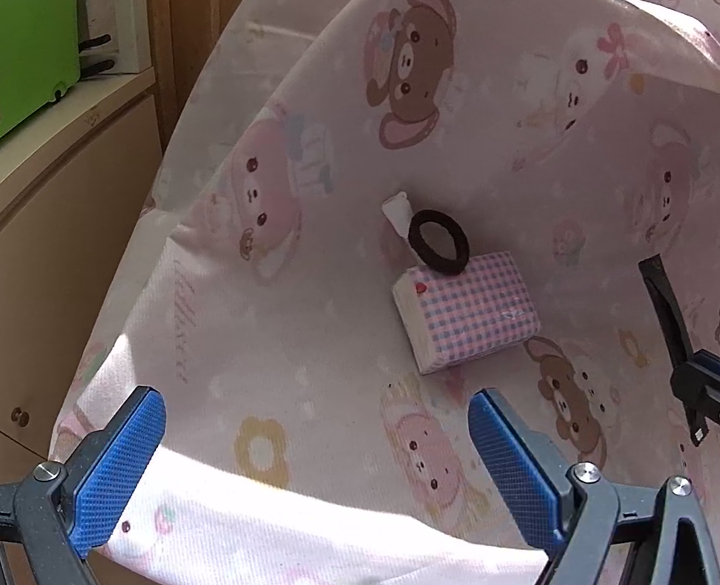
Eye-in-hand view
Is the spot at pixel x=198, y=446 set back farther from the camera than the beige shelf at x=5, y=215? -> nope
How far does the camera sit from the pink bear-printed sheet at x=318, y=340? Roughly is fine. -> About 0.20 metres.
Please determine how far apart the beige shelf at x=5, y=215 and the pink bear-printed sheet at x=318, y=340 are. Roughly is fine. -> The distance is about 0.30 metres.
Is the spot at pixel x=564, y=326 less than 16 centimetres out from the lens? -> nope
